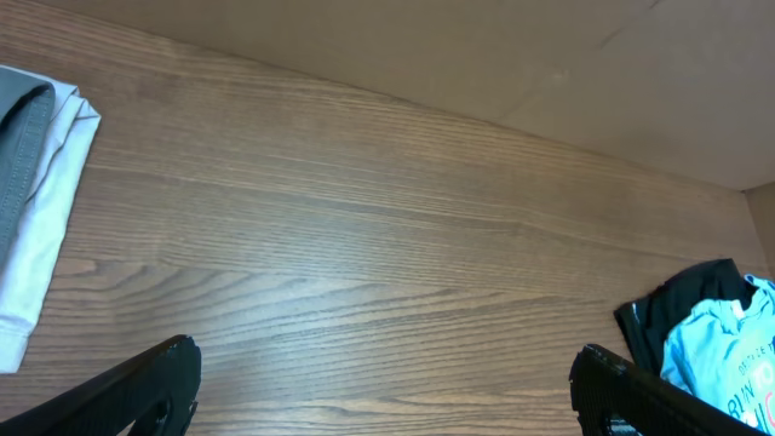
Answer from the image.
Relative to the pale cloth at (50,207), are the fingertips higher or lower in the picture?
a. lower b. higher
a. lower
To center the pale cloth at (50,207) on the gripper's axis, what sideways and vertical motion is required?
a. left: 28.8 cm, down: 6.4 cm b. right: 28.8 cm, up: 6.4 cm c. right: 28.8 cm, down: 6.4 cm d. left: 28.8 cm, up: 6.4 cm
a. left: 28.8 cm, down: 6.4 cm
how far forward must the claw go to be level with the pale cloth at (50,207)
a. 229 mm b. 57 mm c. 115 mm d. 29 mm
a. 229 mm
